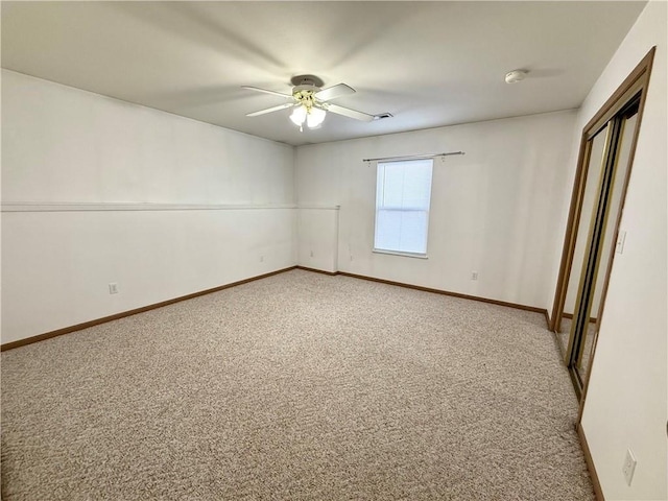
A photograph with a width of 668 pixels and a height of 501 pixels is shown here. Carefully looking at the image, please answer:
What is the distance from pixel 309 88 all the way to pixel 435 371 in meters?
2.52

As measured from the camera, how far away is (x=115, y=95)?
282cm

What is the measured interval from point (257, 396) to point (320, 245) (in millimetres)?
3447

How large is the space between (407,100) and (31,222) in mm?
3715

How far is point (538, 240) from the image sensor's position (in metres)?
3.36

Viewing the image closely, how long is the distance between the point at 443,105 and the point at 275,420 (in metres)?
3.27

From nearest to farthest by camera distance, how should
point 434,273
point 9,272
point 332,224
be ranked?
point 9,272, point 434,273, point 332,224

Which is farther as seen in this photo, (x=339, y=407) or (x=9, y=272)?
(x=9, y=272)

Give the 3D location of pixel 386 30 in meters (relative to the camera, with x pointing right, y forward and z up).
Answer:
(0.32, 1.69, 1.34)

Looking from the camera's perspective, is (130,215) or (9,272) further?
(130,215)

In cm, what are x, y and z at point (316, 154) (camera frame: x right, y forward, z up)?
(-31, 501, 173)

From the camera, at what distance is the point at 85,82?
2.52 meters

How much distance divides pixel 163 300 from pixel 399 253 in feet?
11.0

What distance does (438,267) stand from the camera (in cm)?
405

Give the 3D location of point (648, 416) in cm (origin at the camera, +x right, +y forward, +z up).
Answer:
(110, 97, -58)

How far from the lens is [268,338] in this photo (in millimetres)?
2715

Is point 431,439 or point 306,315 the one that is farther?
point 306,315

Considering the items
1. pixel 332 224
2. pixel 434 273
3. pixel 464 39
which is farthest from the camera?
pixel 332 224

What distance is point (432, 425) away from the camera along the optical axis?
66.1 inches

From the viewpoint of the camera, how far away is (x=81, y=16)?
1601 mm

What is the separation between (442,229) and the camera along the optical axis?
13.0ft

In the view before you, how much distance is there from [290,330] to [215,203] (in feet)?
7.50

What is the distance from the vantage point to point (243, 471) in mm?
1380
